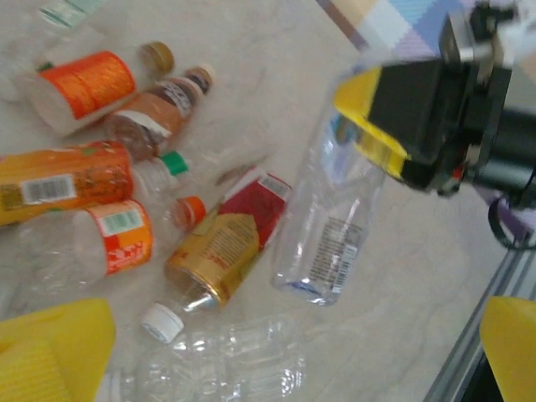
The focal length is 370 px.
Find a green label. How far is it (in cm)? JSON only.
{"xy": [173, 159], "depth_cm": 35.3}
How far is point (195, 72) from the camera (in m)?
0.43
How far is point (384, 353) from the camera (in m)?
0.41
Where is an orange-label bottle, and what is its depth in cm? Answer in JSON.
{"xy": [84, 175], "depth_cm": 29.6}
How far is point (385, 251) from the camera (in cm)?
48.4
